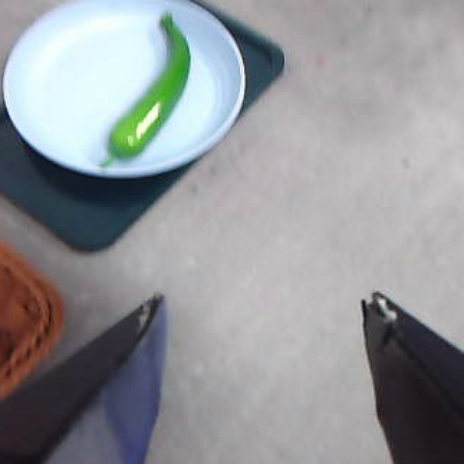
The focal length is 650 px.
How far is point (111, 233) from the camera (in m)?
0.51
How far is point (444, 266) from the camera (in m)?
0.51
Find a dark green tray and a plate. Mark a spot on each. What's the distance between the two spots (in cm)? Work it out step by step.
Dark green tray: at (86, 209), depth ≈ 51.7 cm
Plate: at (79, 68), depth ≈ 59.4 cm
Difference across the image ≈ 12.8 cm
Depth difference = 59.4 - 51.7 = 7.7 cm
Straight-line distance = √(difference across the image² + depth difference²) = √(12.8² + 7.7²) = 14.9 cm
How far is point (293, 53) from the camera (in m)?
0.62
